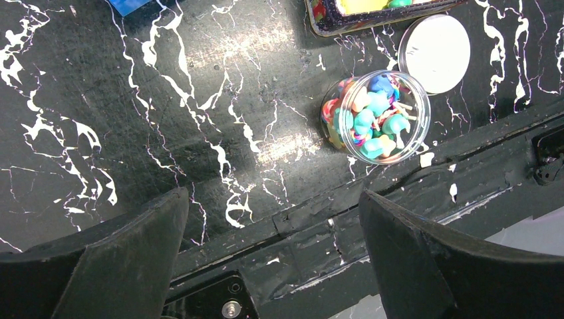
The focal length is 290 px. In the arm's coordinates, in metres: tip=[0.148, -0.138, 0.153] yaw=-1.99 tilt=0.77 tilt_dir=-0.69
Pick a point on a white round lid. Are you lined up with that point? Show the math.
White round lid: pixel (435, 53)
Going straight down, the gripper lands at: (238, 160)
Offset right in the image ≈ 0.211 m
Offset up in the image ≈ 0.111 m
Image right, in the arm's axes = (cos(yaw), sin(yaw)) = (cos(-1.99), sin(-1.99)) = (-0.407, -0.913)
Image up, in the arm's axes = (-sin(yaw), cos(yaw)) = (0.913, -0.407)
Move = offset right × image right + offset up × image up = 0.211 × (-0.407, -0.913) + 0.111 × (0.913, -0.407) = (0.015, -0.238) m
Target = tip + move = (0.148, -0.138) + (0.015, -0.238) = (0.163, -0.376) m
Length of the move = √(0.015² + (-0.238)²) = 0.238 m
Lined up (within 0.02 m)? 0.238 ≥ 0.02, so no
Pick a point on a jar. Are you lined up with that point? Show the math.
Jar: pixel (376, 104)
Going straight down, the gripper lands at: (238, 160)
Offset right in the image ≈ 0.117 m
Offset up in the image ≈ 0.053 m
Image right, in the arm's axes = (cos(yaw), sin(yaw)) = (cos(-1.99), sin(-1.99)) = (-0.407, -0.913)
Image up, in the arm's axes = (-sin(yaw), cos(yaw)) = (0.913, -0.407)
Move = offset right × image right + offset up × image up = 0.117 × (-0.407, -0.913) + 0.053 × (0.913, -0.407) = (0.001, -0.128) m
Target = tip + move = (0.148, -0.138) + (0.001, -0.128) = (0.149, -0.266) m
Length of the move = √(0.001² + (-0.128)²) = 0.128 m
Lined up (within 0.02 m)? 0.128 ≥ 0.02, so no
